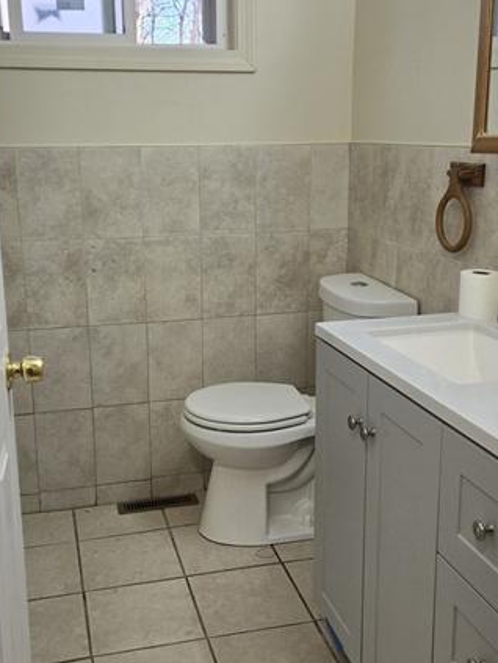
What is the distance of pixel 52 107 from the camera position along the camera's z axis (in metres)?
2.54

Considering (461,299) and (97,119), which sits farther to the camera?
(97,119)

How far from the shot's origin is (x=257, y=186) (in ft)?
9.16

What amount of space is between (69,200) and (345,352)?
4.15ft

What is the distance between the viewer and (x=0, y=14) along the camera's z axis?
2.52m

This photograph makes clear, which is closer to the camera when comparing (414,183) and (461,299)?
(461,299)

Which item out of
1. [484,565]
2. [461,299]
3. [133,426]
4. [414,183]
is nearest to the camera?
[484,565]

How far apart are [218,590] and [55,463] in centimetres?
83

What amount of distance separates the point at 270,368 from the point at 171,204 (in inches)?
29.3

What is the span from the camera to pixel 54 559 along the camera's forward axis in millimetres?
2557

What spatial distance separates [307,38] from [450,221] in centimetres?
95

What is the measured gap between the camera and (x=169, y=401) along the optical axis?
2896mm

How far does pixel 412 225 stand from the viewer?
8.01 feet

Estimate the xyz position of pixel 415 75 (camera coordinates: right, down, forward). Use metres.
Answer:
(0.51, -0.79, 2.36)

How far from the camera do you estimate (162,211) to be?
2.72 metres

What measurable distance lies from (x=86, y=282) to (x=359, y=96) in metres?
1.18

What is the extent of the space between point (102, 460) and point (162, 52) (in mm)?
1490

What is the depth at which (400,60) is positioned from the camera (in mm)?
2455

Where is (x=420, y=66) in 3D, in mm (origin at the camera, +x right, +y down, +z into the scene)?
(520, -807, 2334)

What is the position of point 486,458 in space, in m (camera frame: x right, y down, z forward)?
(0.40, 0.21, 1.29)

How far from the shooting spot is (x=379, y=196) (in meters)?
2.64

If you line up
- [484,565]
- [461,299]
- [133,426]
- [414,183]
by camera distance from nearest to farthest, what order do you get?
1. [484,565]
2. [461,299]
3. [414,183]
4. [133,426]

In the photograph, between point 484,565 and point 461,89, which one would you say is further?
point 461,89
